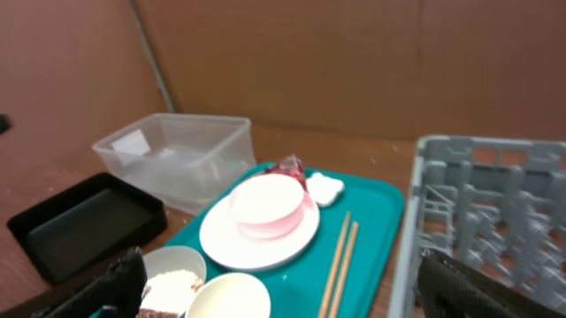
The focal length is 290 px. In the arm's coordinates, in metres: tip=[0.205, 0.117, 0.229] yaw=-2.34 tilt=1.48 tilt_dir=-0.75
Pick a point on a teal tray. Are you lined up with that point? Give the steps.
Teal tray: at (370, 198)
Where the gripper would land, going straight down: below the picture
Gap right in the picture ≈ 0.111 m
Gap up in the picture ≈ 0.318 m
Picture right, in the arm's axes = (cos(yaw), sin(yaw)) = (cos(-2.34), sin(-2.34)) = (-0.696, -0.718)
Picture up, in the arm's axes = (-sin(yaw), cos(yaw)) = (0.718, -0.696)
Move = gap right * picture right + gap up * picture up = 0.111 * (-0.696, -0.718) + 0.318 * (0.718, -0.696) = (0.151, -0.301) m
Target = tip + move = (0.205, 0.117) + (0.151, -0.301) = (0.356, -0.184) m
Length of the move = sqrt(0.151^2 + (-0.301)^2) = 0.337 m
Lined up (within 0.02 m)? 0.337 >= 0.02, so no
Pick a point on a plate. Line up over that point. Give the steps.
Plate: at (242, 253)
Where the gripper would land, going straight down: below the picture
Gap right in the picture ≈ -0.094 m
Gap up in the picture ≈ 0.225 m
Picture right, in the arm's axes = (cos(yaw), sin(yaw)) = (cos(-2.34), sin(-2.34)) = (-0.696, -0.718)
Picture up, in the arm's axes = (-sin(yaw), cos(yaw)) = (0.718, -0.696)
Move = gap right * picture right + gap up * picture up = -0.094 * (-0.696, -0.718) + 0.225 * (0.718, -0.696) = (0.227, -0.089) m
Target = tip + move = (0.205, 0.117) + (0.227, -0.089) = (0.432, 0.028) m
Length of the move = sqrt(0.227^2 + (-0.089)^2) = 0.244 m
Lined up to begin with (within 0.02 m)? 0.244 >= 0.02, so no
